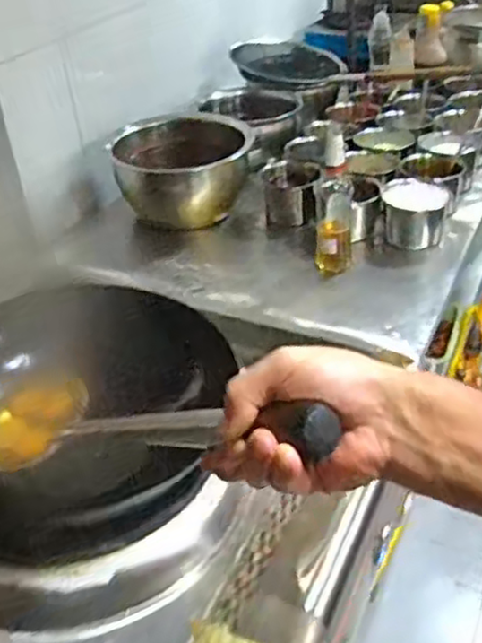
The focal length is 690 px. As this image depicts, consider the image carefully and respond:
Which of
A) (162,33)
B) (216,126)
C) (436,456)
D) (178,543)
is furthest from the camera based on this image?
(162,33)

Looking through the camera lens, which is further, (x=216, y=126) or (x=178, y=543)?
(x=216, y=126)

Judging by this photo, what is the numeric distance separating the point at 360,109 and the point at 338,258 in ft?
1.945

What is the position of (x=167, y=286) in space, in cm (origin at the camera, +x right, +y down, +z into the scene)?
(-13.2, -6.5, 125.0)

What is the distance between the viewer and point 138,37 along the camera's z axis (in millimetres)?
2502

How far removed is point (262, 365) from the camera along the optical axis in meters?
0.354

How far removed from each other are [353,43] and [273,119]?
0.401m

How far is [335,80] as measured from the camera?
5.444ft

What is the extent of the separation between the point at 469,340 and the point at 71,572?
4.412ft

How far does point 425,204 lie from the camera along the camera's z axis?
48.97 inches

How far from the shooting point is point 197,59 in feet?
8.186

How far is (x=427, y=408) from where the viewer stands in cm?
34.1

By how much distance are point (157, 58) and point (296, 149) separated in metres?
1.334

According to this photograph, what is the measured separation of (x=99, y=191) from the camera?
155.2 centimetres

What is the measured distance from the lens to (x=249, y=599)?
80.6 cm

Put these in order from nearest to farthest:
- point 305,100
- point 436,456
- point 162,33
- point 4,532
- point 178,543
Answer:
1. point 436,456
2. point 4,532
3. point 178,543
4. point 305,100
5. point 162,33

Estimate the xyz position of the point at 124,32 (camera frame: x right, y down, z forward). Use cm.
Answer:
(-42.6, -106.3, 249.7)

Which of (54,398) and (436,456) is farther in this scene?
(54,398)

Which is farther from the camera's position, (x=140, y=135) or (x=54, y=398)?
(x=140, y=135)

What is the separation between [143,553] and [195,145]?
86.9cm

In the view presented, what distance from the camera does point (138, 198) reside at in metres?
1.367

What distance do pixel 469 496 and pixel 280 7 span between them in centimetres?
229.2

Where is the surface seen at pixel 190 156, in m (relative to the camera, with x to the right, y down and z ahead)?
(-0.106, -0.348, 1.439)
